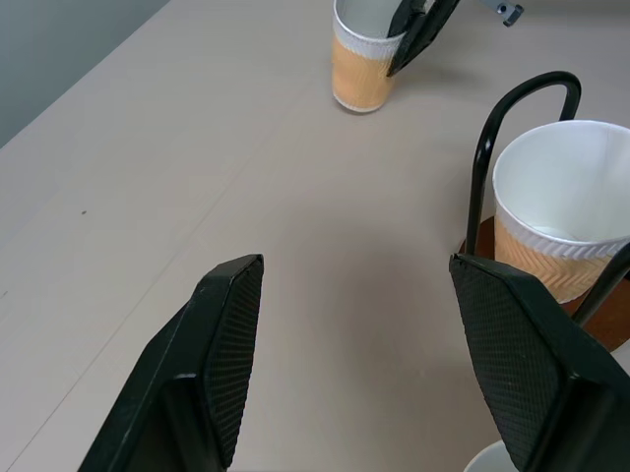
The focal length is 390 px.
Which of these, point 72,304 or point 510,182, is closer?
point 510,182

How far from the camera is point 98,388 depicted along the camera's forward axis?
28.5 centimetres

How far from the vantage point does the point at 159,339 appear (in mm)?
67

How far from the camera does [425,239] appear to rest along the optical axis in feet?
0.926

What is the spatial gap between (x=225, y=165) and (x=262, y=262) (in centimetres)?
29.0

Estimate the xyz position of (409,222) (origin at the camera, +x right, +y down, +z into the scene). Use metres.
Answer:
(0.072, -0.011, 0.294)

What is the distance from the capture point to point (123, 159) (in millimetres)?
415

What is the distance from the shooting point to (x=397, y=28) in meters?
0.301

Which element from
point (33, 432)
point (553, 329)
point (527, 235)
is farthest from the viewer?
point (33, 432)

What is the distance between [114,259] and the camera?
0.347m

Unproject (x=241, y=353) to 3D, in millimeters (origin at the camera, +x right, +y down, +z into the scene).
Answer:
(-15, 24, 80)

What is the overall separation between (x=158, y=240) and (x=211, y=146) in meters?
0.113

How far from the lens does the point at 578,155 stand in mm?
201

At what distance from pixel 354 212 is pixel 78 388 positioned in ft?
0.822

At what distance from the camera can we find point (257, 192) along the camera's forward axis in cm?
34.9

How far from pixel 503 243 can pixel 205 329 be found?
18.7 cm

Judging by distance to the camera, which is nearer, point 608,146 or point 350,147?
point 608,146

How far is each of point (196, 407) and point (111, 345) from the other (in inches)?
11.13

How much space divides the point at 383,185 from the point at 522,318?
0.846 feet

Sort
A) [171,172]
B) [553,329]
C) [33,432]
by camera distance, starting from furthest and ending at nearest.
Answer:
[171,172] → [33,432] → [553,329]

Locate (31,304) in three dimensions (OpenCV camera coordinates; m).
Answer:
(-0.256, 0.061, 0.347)

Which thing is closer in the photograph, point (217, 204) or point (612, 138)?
point (612, 138)

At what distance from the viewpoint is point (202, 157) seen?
0.390 m
